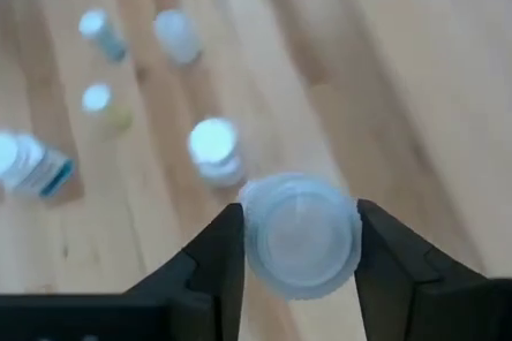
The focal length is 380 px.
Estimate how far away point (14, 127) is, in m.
0.436
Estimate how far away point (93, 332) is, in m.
0.037
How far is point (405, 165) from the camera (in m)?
0.379
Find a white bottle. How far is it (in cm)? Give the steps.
Location: (29, 166)
Edges: (8, 190), (37, 139)
Size in the image = sqrt((37 - 8)^2 + (190 - 139)^2) = 59 px
Physical size: about 5.5 cm
Distance from the camera = focal length * physical size / size in the image = 380 * 5.5 / 59 = 35.4 cm
